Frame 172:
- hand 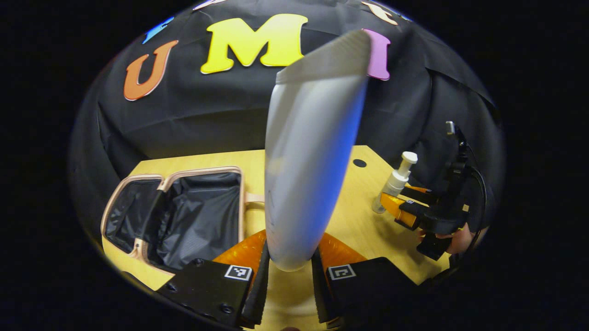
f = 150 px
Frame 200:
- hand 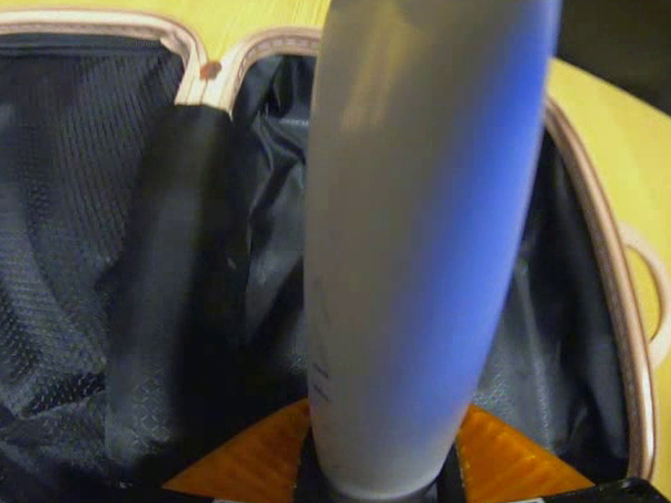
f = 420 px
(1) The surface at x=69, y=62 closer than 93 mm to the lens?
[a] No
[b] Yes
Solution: [a] No
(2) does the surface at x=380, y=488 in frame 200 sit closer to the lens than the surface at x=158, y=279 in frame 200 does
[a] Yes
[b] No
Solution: [a] Yes
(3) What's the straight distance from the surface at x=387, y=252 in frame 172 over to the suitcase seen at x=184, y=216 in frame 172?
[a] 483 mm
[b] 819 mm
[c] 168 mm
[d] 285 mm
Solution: [a] 483 mm
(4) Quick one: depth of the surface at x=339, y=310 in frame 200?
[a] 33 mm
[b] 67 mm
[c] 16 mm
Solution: [b] 67 mm
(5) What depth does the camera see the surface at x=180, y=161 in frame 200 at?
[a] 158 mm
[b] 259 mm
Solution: [a] 158 mm
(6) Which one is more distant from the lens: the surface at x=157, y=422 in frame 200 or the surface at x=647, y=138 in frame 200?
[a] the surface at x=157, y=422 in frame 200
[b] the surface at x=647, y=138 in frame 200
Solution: [b] the surface at x=647, y=138 in frame 200
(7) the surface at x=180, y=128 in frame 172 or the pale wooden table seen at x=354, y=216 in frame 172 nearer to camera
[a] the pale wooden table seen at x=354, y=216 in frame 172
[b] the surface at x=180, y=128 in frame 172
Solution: [a] the pale wooden table seen at x=354, y=216 in frame 172
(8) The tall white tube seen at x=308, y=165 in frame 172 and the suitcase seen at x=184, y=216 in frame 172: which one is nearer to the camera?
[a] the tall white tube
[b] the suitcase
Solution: [a] the tall white tube
